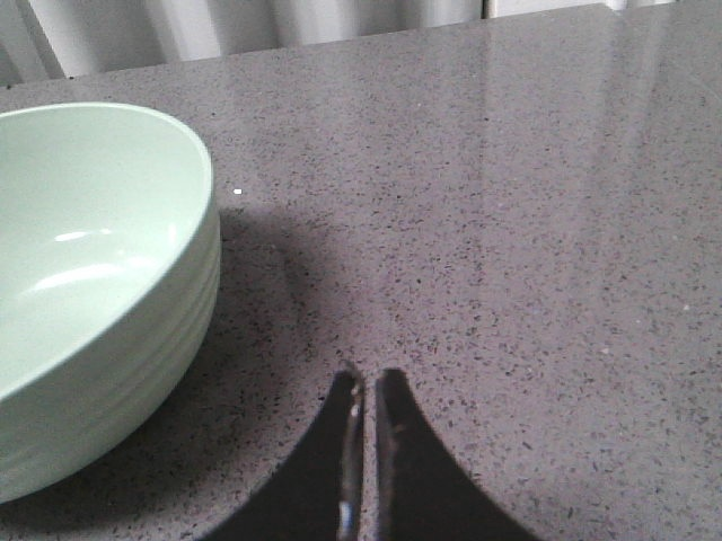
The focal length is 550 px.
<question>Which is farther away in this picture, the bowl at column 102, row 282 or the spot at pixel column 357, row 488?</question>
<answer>The bowl at column 102, row 282, by depth.</answer>
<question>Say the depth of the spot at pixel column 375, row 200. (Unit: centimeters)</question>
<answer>The camera is 35.4 cm from the spot at pixel column 375, row 200.</answer>
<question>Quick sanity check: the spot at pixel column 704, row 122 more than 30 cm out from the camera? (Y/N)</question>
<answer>Y</answer>
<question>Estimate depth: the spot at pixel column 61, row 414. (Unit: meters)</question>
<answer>Estimated at 0.164 m.</answer>
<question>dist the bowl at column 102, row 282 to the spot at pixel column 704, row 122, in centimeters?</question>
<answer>Roughly 39.1 cm in a straight line.</answer>
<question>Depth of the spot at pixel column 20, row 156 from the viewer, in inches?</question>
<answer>Around 11.3 in.</answer>
